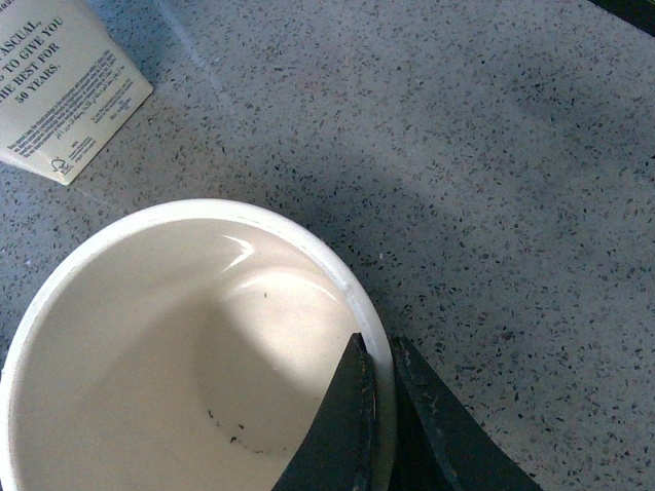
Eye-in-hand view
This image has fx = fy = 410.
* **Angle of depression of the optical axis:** 71 degrees
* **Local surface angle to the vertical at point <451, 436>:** 33 degrees
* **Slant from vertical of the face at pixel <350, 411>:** 37 degrees
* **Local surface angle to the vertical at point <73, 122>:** 3 degrees
